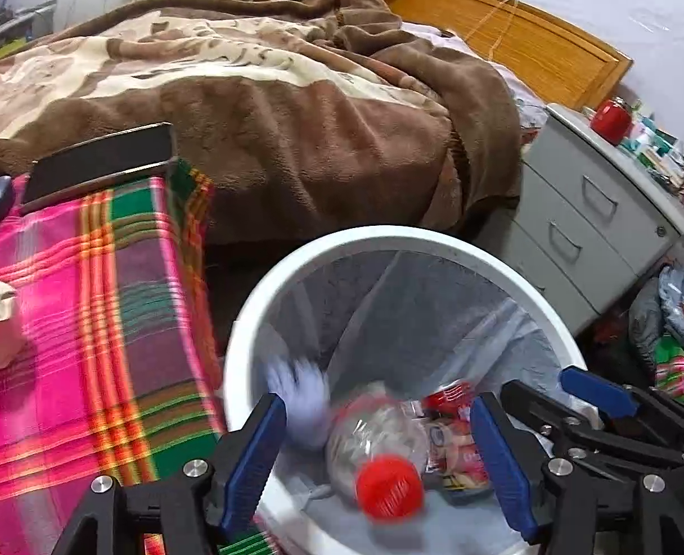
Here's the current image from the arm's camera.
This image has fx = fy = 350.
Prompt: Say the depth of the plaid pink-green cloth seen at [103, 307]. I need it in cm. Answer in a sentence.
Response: In camera coordinates, the plaid pink-green cloth seen at [103, 307] has a depth of 17.1 centimeters.

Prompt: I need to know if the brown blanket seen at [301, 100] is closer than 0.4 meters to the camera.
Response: no

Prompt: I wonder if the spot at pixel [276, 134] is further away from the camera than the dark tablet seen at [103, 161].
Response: yes

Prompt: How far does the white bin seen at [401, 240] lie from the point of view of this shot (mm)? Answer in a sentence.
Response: In this image, the depth of the white bin seen at [401, 240] is roughly 253 millimeters.

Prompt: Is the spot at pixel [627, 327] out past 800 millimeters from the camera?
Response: no

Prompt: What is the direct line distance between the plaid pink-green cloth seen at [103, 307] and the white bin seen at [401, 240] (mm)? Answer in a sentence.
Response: The distance separating the plaid pink-green cloth seen at [103, 307] and the white bin seen at [401, 240] is roughly 209 millimeters.

